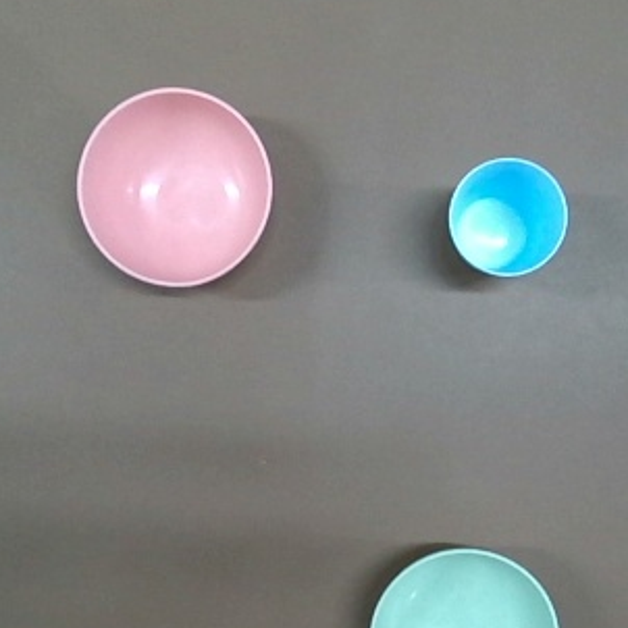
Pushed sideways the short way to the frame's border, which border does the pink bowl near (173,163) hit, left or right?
left
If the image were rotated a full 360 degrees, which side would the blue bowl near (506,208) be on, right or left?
right
